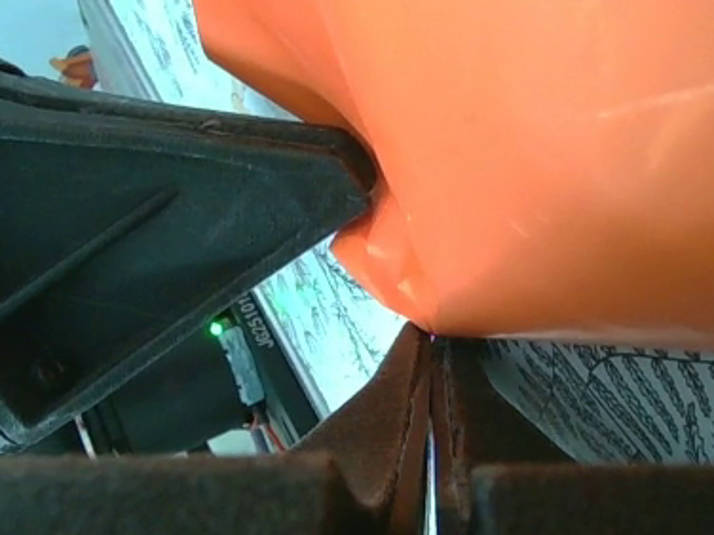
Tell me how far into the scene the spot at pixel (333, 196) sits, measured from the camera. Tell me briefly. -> Depth: 142 mm.
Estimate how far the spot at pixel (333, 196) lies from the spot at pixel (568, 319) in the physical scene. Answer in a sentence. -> It's about 57 mm.
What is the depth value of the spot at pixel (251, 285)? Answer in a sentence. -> Its depth is about 149 mm.
